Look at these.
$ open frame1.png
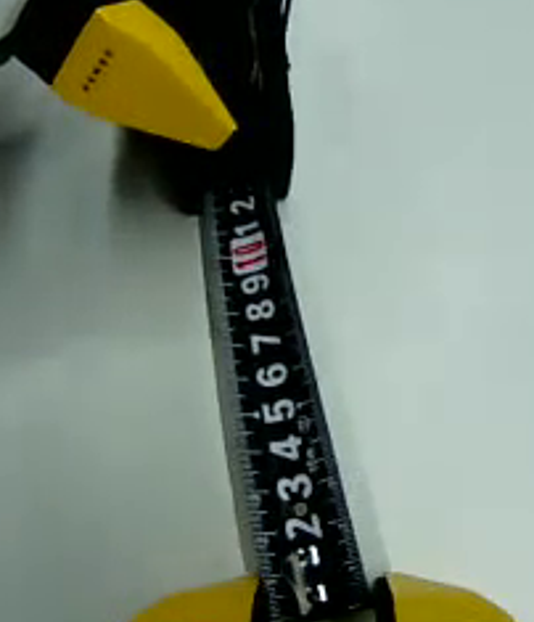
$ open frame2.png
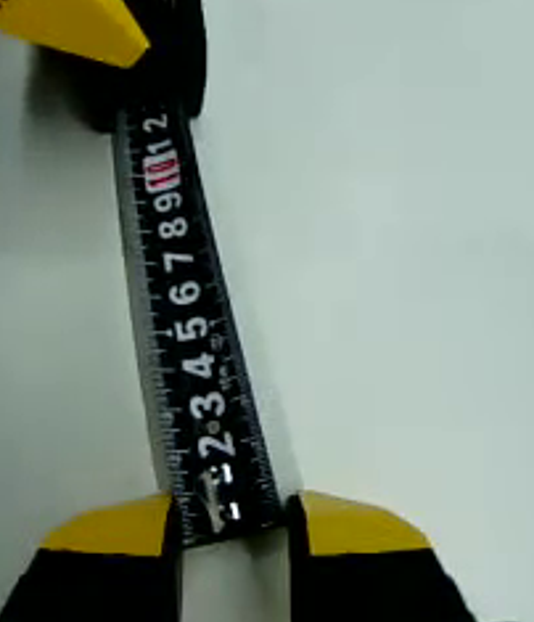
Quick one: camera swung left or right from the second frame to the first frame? left
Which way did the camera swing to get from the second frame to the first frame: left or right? left
